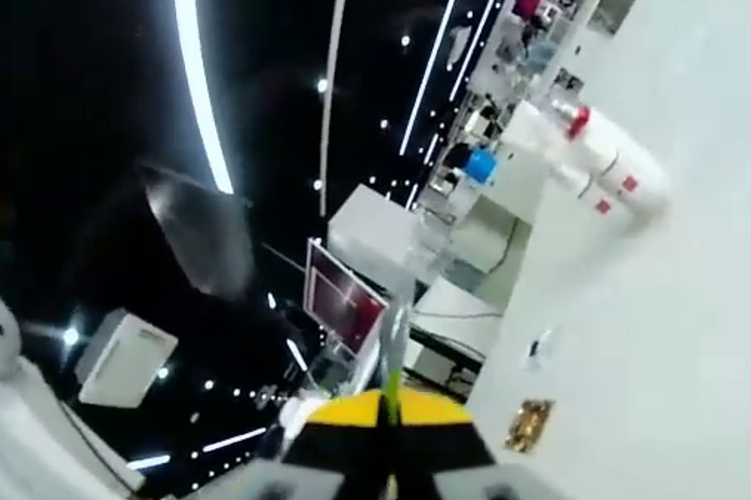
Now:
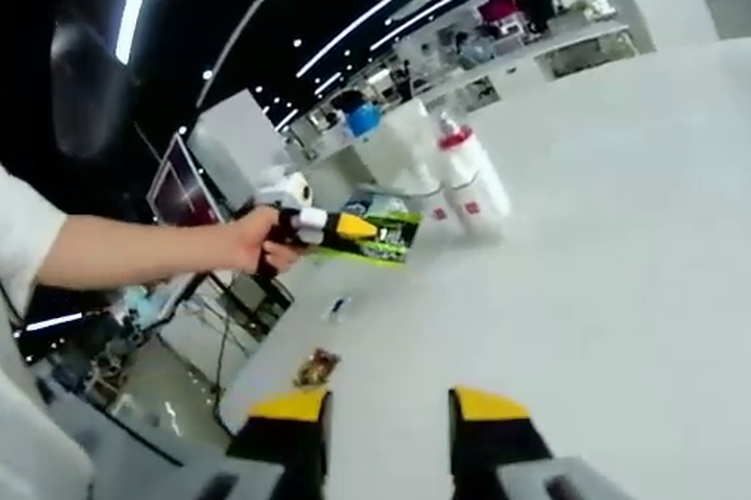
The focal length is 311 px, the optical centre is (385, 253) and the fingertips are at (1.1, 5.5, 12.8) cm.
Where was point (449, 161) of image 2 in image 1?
[586, 147]
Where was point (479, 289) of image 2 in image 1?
[669, 266]
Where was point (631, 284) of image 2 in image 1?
out of view
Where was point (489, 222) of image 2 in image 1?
[650, 192]
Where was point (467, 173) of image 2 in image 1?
[608, 151]
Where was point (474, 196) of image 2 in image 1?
[626, 170]
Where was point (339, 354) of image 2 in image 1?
[552, 398]
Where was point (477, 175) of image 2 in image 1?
[618, 147]
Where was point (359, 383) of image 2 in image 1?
[576, 425]
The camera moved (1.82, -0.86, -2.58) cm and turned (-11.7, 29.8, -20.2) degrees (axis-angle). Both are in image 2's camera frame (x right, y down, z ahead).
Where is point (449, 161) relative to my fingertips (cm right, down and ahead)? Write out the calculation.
Match in image 1: (586, 147)
Lens distortion: too large to triangulate
Depth by eye ~ 32.8 cm
Right of the camera ~ 7.1 cm
Down from the camera ~ -10.1 cm
Offset = (right, down, depth) - fingertips = (7.1, -10.1, 32.8) - (1.1, 5.5, 12.8) = (6.0, -15.6, 20.0) cm
Between the fingers? no
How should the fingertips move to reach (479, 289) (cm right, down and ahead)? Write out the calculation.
Match in image 1: (669, 266)
Lens distortion: too large to triangulate
Depth by eye ~ 30.7 cm
Right of the camera ~ 9.6 cm
Down from the camera ~ 3.7 cm
Offset = (right, down, depth) - fingertips = (9.6, 3.7, 30.7) - (1.1, 5.5, 12.8) = (8.5, -1.8, 17.9) cm
Between the fingers? no
